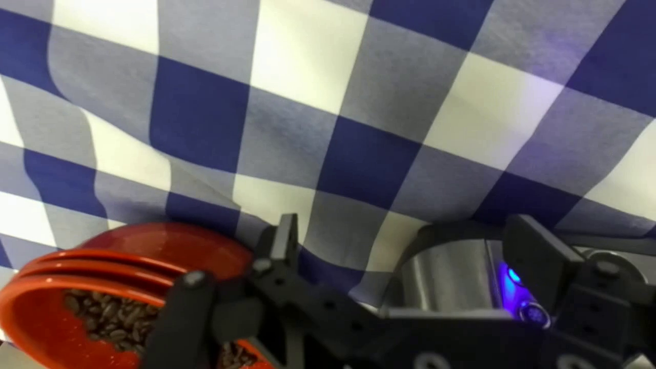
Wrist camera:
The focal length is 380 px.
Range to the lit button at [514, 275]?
About 15.9 centimetres
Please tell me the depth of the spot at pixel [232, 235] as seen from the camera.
About 22.6 centimetres
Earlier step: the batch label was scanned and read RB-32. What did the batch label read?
The batch label read RB-32.
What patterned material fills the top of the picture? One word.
Cloth
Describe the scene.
A blue and white checkered cloth fills most of the view. At the lower left are stacked orange-red bowls with dark coffee beans inside, and at the lower right is a metallic appliance with a glowing blue light. Black gripper parts stick up along the bottom edge.
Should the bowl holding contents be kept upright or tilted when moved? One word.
Upright
